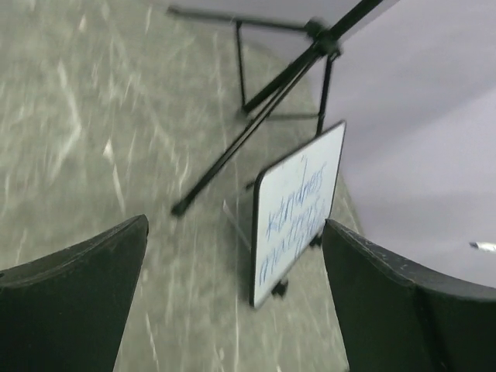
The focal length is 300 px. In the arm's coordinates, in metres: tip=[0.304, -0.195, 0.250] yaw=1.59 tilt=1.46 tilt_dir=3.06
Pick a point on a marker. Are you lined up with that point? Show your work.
Marker: at (488, 247)
Going straight down, the gripper lands at: (78, 293)
Error right in the picture: about 0.266 m
Error up in the picture: about 0.040 m
Picture right, in the arm's axes = (cos(yaw), sin(yaw)) = (cos(1.59), sin(1.59)) = (-0.019, 1.000)
Picture up, in the arm's axes = (-sin(yaw), cos(yaw)) = (-1.000, -0.019)
Move = error right * picture right + error up * picture up = 0.266 * (-0.019, 1.000) + 0.040 * (-1.000, -0.019) = (-0.045, 0.265) m
Target = tip + move = (0.304, -0.195) + (-0.045, 0.265) = (0.259, 0.070) m
Length of the move = sqrt((-0.045)^2 + 0.265^2) = 0.269 m
Lined up (within 0.02 m)? 0.269 >= 0.02, so no
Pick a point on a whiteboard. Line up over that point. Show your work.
Whiteboard: at (293, 190)
Going straight down, the gripper lands at: (78, 293)
Error right in the picture: about 0.198 m
Error up in the picture: about 0.149 m
Picture right, in the arm's axes = (cos(yaw), sin(yaw)) = (cos(1.59), sin(1.59)) = (-0.019, 1.000)
Picture up, in the arm's axes = (-sin(yaw), cos(yaw)) = (-1.000, -0.019)
Move = error right * picture right + error up * picture up = 0.198 * (-0.019, 1.000) + 0.149 * (-1.000, -0.019) = (-0.153, 0.195) m
Target = tip + move = (0.304, -0.195) + (-0.153, 0.195) = (0.151, 0.000) m
Length of the move = sqrt((-0.153)^2 + 0.195^2) = 0.248 m
Lined up before moving (within 0.02 m)? 0.248 >= 0.02, so no
